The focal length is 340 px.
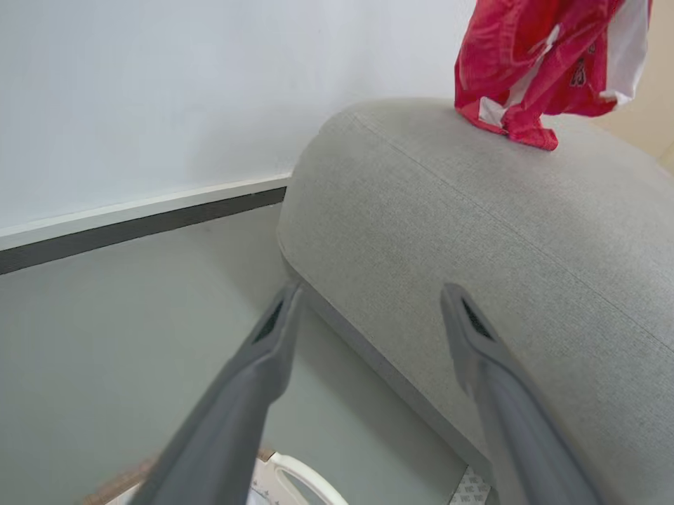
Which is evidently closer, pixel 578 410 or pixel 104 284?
pixel 578 410

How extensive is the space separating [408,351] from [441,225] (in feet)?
0.51

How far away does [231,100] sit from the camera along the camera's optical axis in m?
0.56

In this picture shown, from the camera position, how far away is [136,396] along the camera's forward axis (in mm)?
409

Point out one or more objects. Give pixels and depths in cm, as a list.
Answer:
- white wall (125, 106): 45.4 cm
- seat (512, 231): 31.8 cm

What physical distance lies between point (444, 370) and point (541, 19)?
38.1 centimetres

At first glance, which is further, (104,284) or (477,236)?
(104,284)

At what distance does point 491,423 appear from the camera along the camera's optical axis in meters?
0.07

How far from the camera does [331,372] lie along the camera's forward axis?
51.5 centimetres

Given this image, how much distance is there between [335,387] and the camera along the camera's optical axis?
499 millimetres

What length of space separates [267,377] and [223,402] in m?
0.01

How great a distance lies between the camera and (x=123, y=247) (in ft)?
1.85

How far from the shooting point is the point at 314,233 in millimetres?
444

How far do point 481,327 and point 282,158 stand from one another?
0.69m

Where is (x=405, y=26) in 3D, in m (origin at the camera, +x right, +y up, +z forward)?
(0.142, 0.470, 0.712)

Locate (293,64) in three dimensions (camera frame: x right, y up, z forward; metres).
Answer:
(-0.071, 0.316, 0.590)

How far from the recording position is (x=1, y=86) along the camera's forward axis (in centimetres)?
35.7

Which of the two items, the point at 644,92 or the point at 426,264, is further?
the point at 644,92
